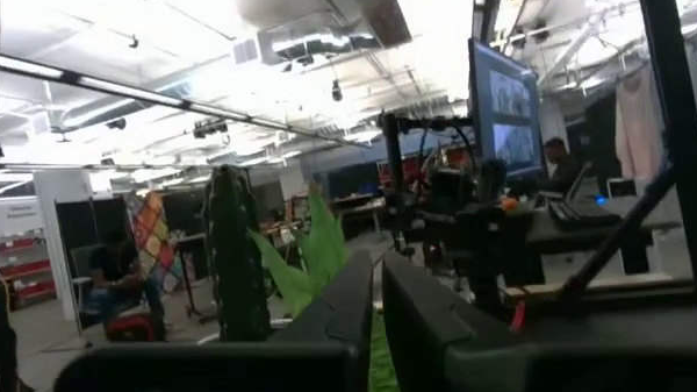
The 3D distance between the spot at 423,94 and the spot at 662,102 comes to 15.0 feet.
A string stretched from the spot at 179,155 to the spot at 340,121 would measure 7.0 feet.
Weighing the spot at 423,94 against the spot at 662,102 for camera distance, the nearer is the spot at 662,102.
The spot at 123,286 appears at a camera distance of 12.3 feet.
